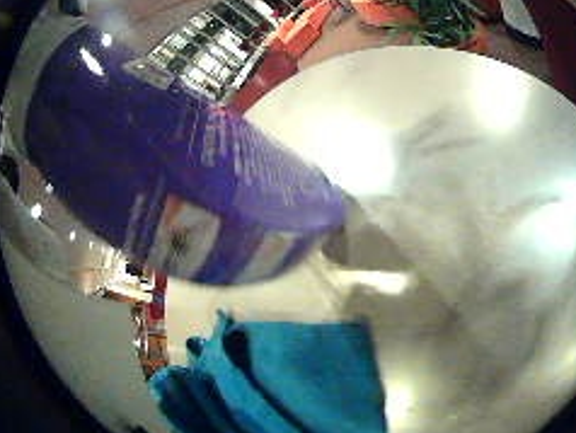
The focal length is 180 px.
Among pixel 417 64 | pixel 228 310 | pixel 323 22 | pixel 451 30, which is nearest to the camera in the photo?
pixel 417 64

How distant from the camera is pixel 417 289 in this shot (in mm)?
75

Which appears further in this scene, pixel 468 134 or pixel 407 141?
pixel 407 141

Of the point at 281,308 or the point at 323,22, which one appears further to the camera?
the point at 323,22

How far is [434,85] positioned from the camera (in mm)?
77

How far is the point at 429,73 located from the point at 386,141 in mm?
69

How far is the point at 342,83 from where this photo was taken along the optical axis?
0.158 metres

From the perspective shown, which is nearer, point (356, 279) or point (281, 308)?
point (356, 279)

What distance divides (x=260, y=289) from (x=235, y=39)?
20.694ft

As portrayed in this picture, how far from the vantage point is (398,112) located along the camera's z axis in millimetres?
100

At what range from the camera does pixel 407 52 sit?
96 millimetres

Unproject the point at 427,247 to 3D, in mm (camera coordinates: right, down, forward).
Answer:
(68, 19, 75)

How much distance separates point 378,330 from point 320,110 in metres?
0.202

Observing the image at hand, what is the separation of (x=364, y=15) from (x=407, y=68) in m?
2.271

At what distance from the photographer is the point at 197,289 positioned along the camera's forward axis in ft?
1.047

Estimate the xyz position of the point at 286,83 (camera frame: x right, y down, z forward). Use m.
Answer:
(-0.013, -0.247, 0.287)

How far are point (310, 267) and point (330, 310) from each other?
0.110 ft

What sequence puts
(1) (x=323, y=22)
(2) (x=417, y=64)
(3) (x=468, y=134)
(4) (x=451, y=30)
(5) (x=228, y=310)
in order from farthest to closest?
1. (1) (x=323, y=22)
2. (4) (x=451, y=30)
3. (5) (x=228, y=310)
4. (2) (x=417, y=64)
5. (3) (x=468, y=134)

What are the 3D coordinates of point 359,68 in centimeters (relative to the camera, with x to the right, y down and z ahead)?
(7.1, -15.6, 14.2)

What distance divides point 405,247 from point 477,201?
0.045 meters

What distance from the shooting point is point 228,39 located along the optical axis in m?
3.626

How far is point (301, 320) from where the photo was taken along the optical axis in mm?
127

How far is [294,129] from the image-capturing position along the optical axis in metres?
0.207
